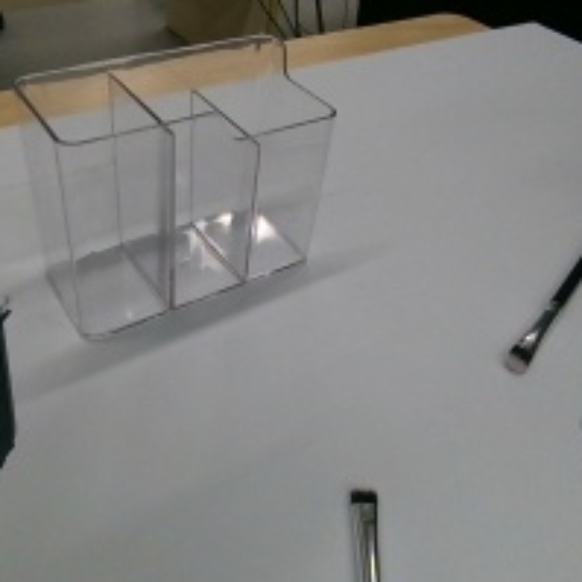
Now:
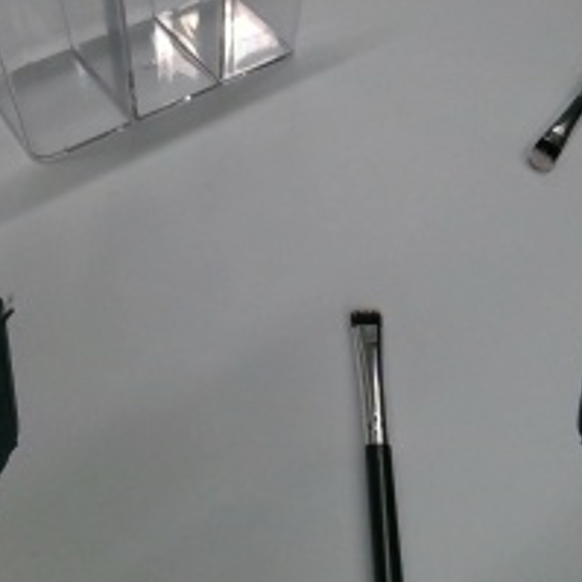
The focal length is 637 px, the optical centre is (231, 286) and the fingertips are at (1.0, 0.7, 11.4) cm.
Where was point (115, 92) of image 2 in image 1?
[156, 283]
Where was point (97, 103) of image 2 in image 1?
[140, 292]
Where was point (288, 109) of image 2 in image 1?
[300, 307]
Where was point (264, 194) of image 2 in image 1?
[278, 381]
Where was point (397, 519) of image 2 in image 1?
out of view
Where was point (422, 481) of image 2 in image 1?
out of view
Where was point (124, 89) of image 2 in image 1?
[164, 281]
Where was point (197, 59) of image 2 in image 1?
[226, 261]
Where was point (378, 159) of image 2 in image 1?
[377, 355]
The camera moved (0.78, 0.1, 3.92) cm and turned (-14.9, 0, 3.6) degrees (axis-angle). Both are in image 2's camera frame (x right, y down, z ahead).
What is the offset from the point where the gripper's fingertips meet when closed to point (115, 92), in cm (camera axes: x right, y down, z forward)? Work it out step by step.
In image 1: (156, 283)
Lens distortion: small
Corrected for the turn = (156, 283) rotated by (14.9, 0, -3.6) degrees = (148, 118)
Parallax in x = 148 - 115 = 33 px
Pixels from centre = 148 - 231 = -83 px
Depth = (focal length * move right - pixels from centre * move ahead) / parallax = (637 * 0.78 - (-83) * 3.92) / 33 = (496.86 - (-325.36)) / 33 = 822.22 / 33 = 24.9 cm
Right of the camera = (x - centre x) * depth / focal length = (115 - 231) * 24.9 / 637 = -4.5 cm
Down from the camera = (y - centre y) * depth / focal length = (92 - 286) * 24.9 / 637 = -7.6 cm
From the fingertips = (right, down, depth) - fingertips = (-4.5, -7.6, 24.9) - (1.0, 0.7, 11.4) = (-5.5, -8.3, 13.5) cm
Between the fingers? no
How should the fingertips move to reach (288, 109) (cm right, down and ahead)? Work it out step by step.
In image 1: (300, 307)
Lens distortion: small
Corrected for the turn = (300, 307) rotated by (14.9, 0, -3.6) degrees = (298, 134)
Parallax in y = 134 - 109 = 25 px
Pixels from centre = 134 - 286 = -152 px
Depth = (focal length * move down - pixels from centre * move ahead) / parallax = (637 * 0.1 - (-152) * 3.92) / 25 = (63.7 - (-595.84)) / 25 = 659.54 / 25 = 26.4 cm
Right of the camera = (x - centre x) * depth / focal length = (288 - 231) * 26.4 / 637 = 2.4 cm
Down from the camera = (y - centre y) * depth / focal length = (109 - 286) * 26.4 / 637 = -7.3 cm
From the fingertips = (right, down, depth) - fingertips = (2.4, -7.3, 26.4) - (1.0, 0.7, 11.4) = (1.4, -8.0, 15.0) cm
Between the fingers? no
